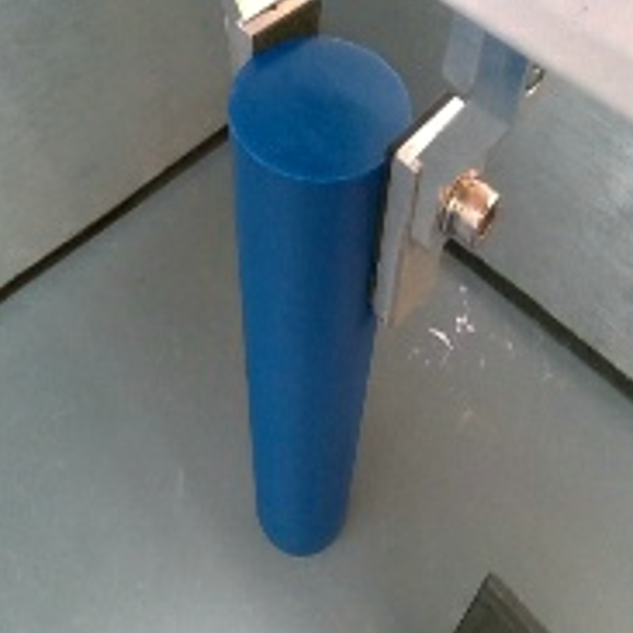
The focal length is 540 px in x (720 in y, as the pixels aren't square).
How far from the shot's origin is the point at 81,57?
1.004ft

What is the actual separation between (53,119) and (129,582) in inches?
7.75

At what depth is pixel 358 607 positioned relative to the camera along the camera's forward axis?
0.702ft

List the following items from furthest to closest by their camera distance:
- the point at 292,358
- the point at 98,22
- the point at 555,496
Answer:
the point at 98,22 → the point at 555,496 → the point at 292,358

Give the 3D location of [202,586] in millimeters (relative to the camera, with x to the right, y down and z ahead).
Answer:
(-47, 83, 217)

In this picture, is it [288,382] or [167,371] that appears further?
[167,371]

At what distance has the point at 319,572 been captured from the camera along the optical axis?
22.0 cm

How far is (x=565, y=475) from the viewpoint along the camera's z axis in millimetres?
244

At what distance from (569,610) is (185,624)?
15.3 centimetres

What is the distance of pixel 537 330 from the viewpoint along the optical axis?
0.28 meters

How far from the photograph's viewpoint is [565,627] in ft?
0.69

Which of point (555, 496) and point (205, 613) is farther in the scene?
point (555, 496)

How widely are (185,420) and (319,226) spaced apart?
0.16 m

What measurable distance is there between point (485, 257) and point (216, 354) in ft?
0.49

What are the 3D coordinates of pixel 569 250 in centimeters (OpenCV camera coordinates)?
(12.7, -2.5, 27.6)

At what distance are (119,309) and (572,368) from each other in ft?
0.77

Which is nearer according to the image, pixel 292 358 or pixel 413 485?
pixel 292 358

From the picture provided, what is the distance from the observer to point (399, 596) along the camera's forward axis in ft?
0.71

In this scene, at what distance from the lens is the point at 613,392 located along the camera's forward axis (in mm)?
266

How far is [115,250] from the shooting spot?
1.016 feet

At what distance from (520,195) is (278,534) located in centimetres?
18.2

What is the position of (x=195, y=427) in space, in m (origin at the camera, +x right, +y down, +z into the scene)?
(-0.057, 0.039, 0.253)

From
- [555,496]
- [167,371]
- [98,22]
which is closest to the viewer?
[555,496]
